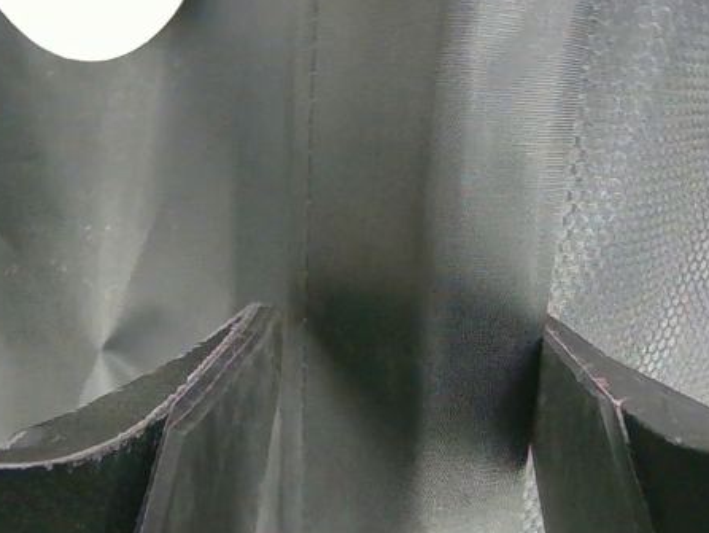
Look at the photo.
the spot at (681, 242) z distance from camera:
186 millimeters
the spot at (142, 93) camera distance:
202 millimeters
the spot at (167, 250) depth value:
213 millimeters
camera distance difference the spot at (670, 268) vs the spot at (410, 178):
59 millimeters
the spot at (178, 248) depth:
211 millimeters
